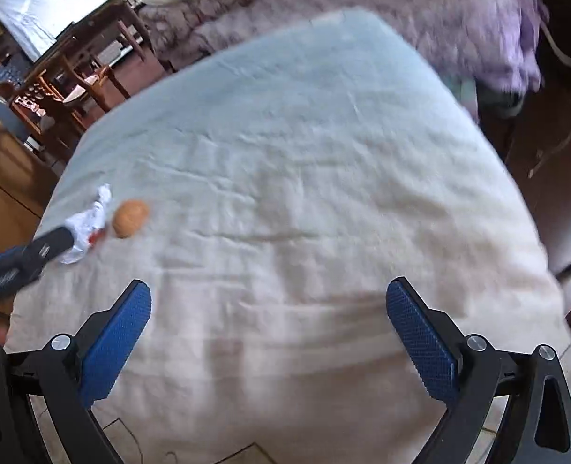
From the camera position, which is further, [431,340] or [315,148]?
[315,148]

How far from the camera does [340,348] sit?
4.53 inches

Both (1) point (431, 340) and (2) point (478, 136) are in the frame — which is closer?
(1) point (431, 340)

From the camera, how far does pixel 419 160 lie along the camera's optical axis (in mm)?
142

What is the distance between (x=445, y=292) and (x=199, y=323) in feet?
0.397

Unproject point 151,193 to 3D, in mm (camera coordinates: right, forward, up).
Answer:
(-108, 213, 29)

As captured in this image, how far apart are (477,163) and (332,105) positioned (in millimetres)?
105

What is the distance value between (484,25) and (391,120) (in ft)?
1.334

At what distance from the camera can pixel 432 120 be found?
151 mm

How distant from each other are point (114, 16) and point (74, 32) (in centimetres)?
29.8

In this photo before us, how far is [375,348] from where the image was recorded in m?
0.110

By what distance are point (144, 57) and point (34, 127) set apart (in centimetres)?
171.9

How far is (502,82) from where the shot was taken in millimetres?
342

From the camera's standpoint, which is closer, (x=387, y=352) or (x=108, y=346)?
(x=108, y=346)

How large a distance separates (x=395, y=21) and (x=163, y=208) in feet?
2.182

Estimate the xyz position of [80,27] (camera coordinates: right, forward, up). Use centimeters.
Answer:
(-132.0, 114.5, 127.4)

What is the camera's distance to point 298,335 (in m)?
0.125

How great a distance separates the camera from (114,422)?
127 mm

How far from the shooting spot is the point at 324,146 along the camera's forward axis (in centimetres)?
17.1

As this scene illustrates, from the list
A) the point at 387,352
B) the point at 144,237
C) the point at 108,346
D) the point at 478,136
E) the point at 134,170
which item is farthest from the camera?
the point at 134,170

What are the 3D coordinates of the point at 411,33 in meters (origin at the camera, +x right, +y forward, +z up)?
(0.253, 0.420, 0.371)

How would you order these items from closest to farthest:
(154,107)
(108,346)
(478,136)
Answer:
(108,346)
(478,136)
(154,107)

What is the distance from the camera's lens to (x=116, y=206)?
225 millimetres
